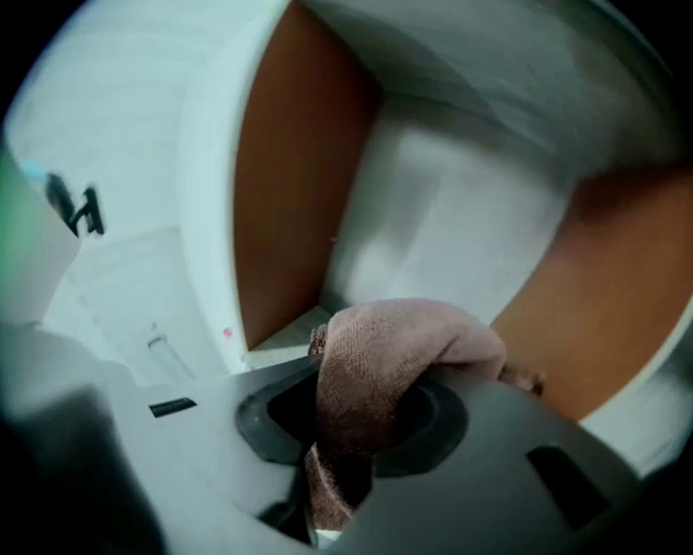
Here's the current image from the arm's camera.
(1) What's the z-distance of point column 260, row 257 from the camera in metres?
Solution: 0.12 m
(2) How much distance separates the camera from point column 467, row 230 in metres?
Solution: 0.13 m
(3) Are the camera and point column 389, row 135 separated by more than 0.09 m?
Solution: yes
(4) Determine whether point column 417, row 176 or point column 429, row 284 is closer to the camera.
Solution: point column 417, row 176
